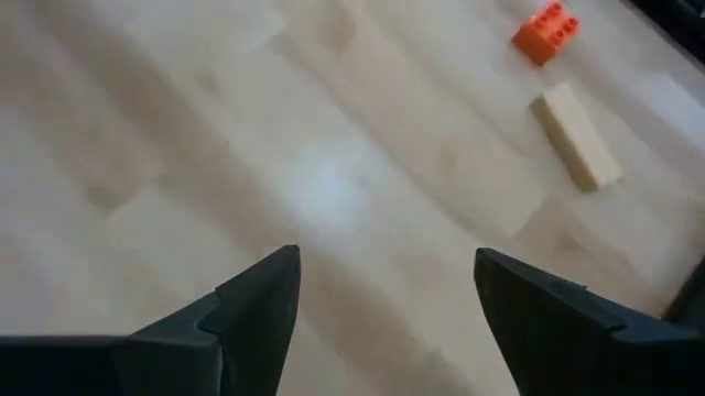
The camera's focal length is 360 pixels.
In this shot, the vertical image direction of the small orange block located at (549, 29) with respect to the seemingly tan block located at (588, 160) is up.
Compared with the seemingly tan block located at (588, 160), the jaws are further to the left in the image.
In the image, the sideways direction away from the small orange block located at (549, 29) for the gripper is left.
